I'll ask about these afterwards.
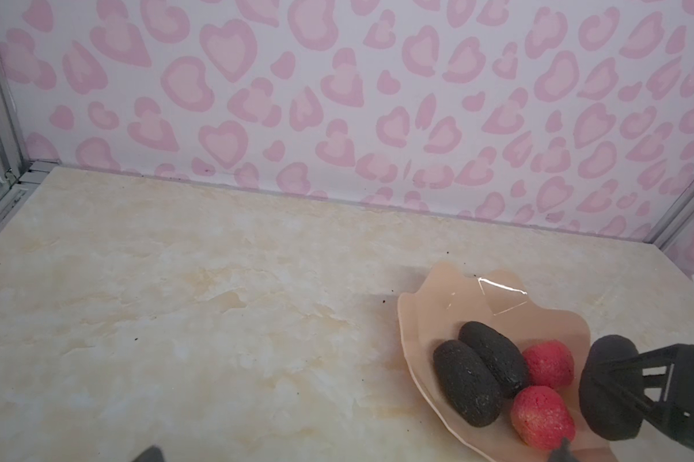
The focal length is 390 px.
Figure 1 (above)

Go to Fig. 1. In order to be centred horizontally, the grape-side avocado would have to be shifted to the left.
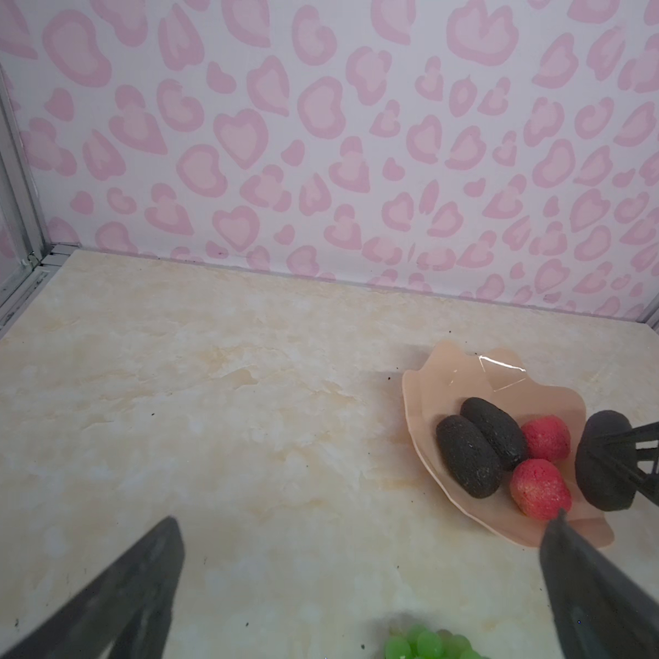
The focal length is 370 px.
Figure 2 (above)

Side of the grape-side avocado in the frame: right.
